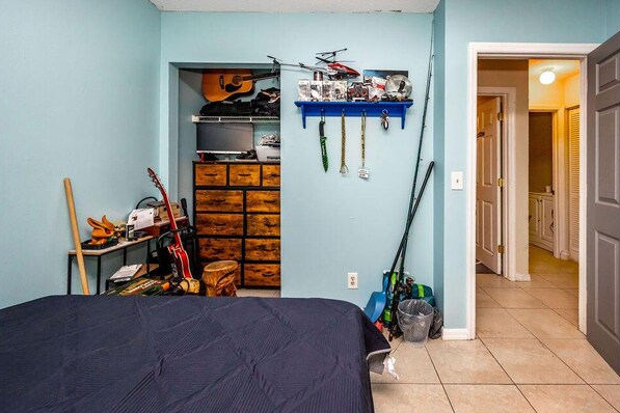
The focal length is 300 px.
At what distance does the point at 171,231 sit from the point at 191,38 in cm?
164

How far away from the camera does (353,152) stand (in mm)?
2463

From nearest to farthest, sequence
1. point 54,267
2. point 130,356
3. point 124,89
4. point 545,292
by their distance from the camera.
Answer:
1. point 130,356
2. point 54,267
3. point 124,89
4. point 545,292

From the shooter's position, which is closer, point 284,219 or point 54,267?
point 54,267

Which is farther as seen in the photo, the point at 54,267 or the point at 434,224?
the point at 434,224

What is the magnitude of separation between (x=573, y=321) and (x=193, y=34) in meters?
3.88

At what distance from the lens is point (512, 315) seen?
2503mm

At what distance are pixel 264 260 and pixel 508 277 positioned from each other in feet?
9.04

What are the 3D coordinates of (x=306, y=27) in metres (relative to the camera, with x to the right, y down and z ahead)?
(-0.03, -1.47, 2.44)

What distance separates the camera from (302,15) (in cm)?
243

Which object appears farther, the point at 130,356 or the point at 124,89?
the point at 124,89

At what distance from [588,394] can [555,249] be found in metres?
3.41

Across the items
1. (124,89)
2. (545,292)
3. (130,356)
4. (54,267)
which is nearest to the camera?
(130,356)

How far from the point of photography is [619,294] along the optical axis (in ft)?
5.73

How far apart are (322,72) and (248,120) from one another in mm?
968

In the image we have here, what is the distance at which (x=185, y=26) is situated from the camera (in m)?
2.48

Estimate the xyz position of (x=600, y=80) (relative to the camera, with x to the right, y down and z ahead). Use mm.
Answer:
(1864, -810, 1915)

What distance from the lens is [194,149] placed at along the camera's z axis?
308cm

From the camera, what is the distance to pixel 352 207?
2487 millimetres

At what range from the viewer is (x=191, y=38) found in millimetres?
2489

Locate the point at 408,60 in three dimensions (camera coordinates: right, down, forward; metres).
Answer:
(0.80, -1.18, 2.41)

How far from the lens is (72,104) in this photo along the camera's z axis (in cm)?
169

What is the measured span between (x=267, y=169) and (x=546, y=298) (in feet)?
9.66
